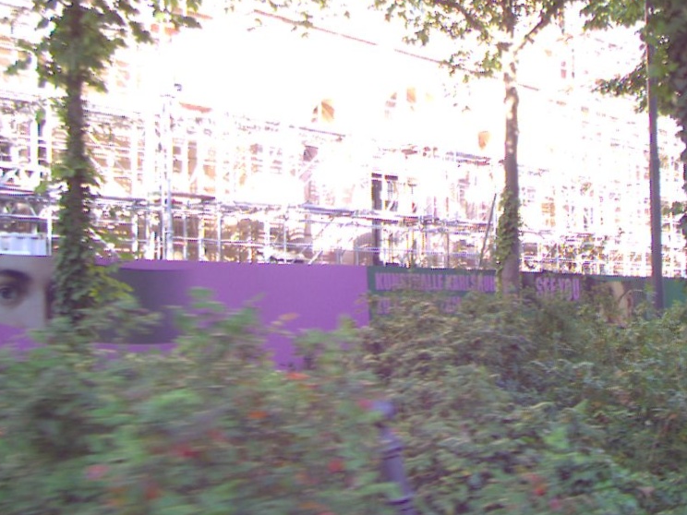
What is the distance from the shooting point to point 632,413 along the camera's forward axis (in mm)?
6409

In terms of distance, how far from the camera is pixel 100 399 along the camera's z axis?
4.48 meters

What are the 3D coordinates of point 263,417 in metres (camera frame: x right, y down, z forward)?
(-0.70, 1.36, 8.07)

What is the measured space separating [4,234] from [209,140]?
30.5 ft

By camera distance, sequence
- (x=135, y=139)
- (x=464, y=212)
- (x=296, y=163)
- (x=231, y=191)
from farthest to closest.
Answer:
(x=464, y=212), (x=296, y=163), (x=135, y=139), (x=231, y=191)

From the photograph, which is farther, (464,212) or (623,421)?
(464,212)

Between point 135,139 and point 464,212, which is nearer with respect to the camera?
point 135,139

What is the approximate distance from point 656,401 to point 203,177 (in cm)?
1964

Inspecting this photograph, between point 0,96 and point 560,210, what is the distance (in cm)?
1833

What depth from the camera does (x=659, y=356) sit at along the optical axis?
6.49 m

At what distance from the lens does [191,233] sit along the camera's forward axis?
24.3 metres

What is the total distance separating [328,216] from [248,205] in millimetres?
4611

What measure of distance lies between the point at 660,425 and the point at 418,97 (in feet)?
67.4

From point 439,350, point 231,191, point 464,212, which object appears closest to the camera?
point 439,350

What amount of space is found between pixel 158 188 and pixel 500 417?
15.0 metres

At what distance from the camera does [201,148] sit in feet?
71.0

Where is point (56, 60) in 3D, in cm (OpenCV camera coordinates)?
(-256, -169, 823)

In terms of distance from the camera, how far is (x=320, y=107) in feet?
83.5

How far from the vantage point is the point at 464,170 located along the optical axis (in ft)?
101

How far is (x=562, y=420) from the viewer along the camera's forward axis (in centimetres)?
674

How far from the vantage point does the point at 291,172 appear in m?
25.5

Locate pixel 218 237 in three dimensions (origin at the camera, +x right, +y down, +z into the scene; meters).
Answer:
(-2.87, -0.44, 21.11)

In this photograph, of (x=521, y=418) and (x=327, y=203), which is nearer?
(x=521, y=418)
